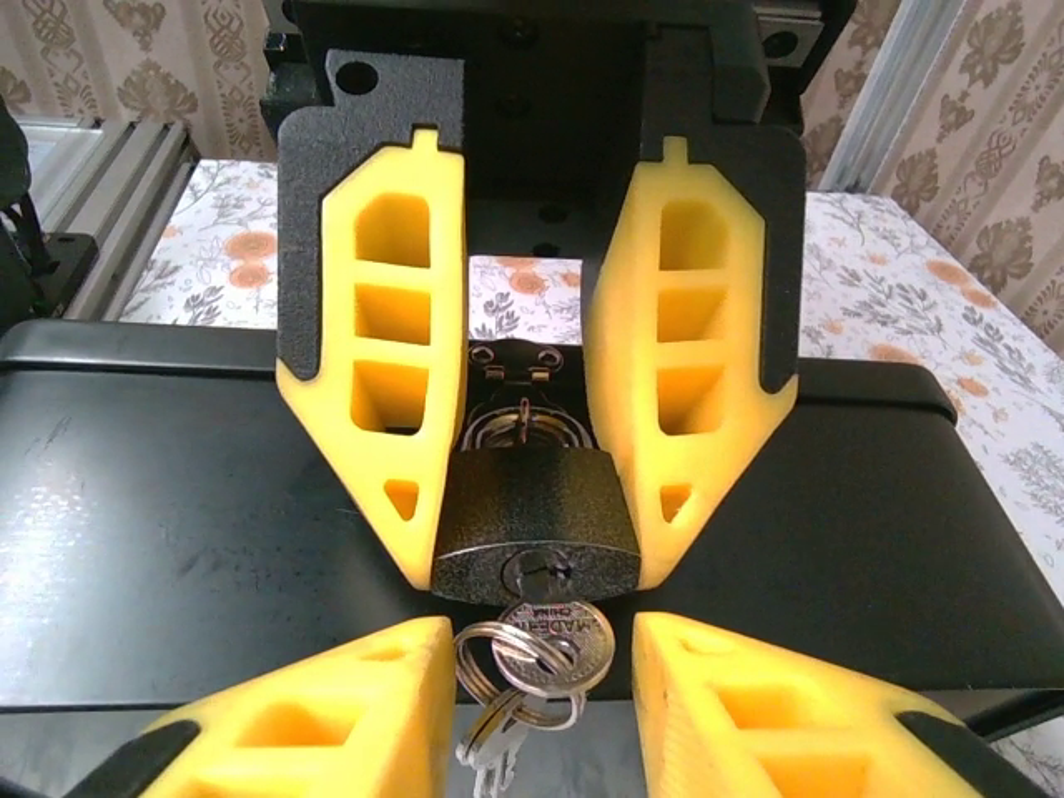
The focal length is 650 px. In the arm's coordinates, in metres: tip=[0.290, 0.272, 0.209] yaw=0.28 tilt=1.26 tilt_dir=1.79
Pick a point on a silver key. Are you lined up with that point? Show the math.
Silver key: at (489, 747)
Going straight down, the gripper lands at: (545, 645)
Gap right in the picture ~ -0.005 m
Gap up in the picture ~ -0.008 m
Picture right, in the arm's axes = (cos(yaw), sin(yaw)) = (cos(0.28), sin(0.28)) = (0.961, 0.276)
Picture up, in the arm's axes = (-sin(yaw), cos(yaw)) = (-0.276, 0.961)
Move = gap right * picture right + gap up * picture up = -0.005 * (0.961, 0.276) + (-0.008) * (-0.276, 0.961) = (-0.003, -0.009) m
Target = tip + move = (0.290, 0.272) + (-0.003, -0.009) = (0.287, 0.263) m
Distance to move = sqrt((-0.003)**2 + (-0.009)**2) = 0.009 m
Lined up (within 0.02 m)? 0.009 < 0.02, so yes
